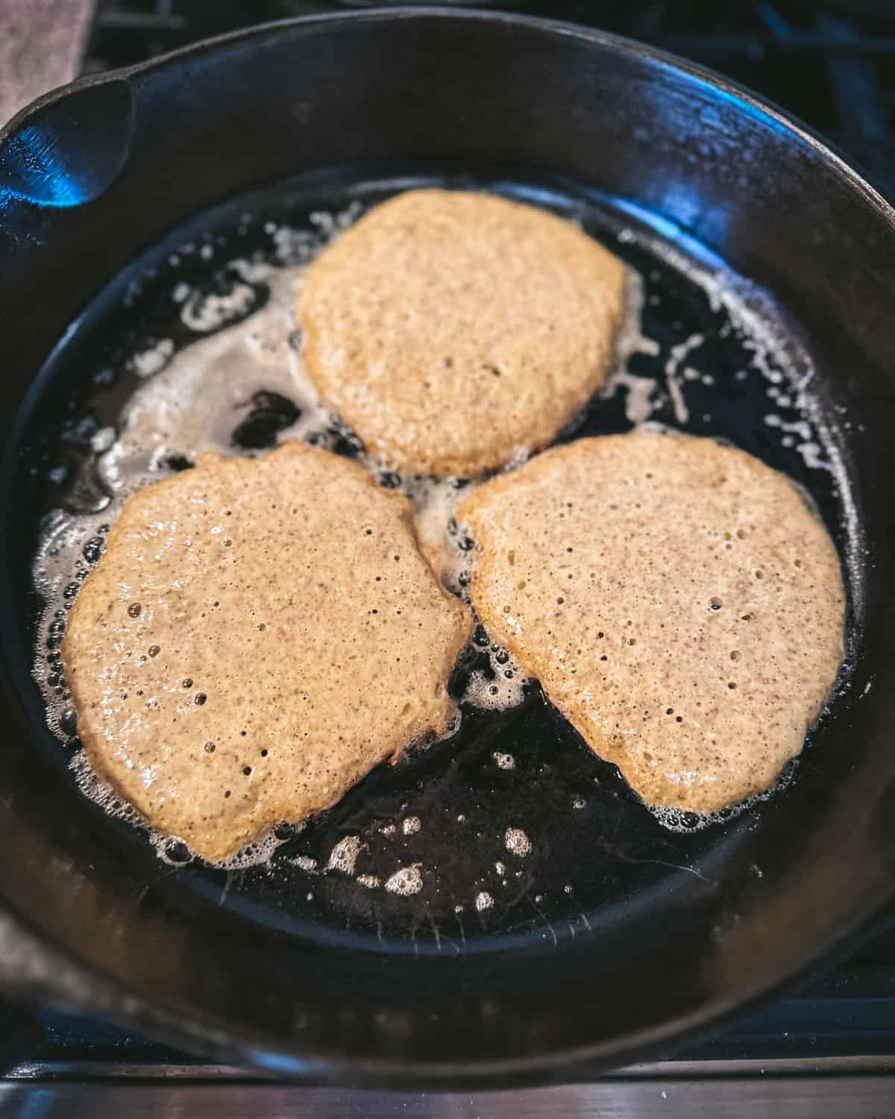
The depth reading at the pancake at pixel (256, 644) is 31 cm.
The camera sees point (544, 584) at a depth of 33 cm.
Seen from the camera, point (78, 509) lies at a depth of 34 cm.
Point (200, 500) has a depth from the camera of 34 cm.
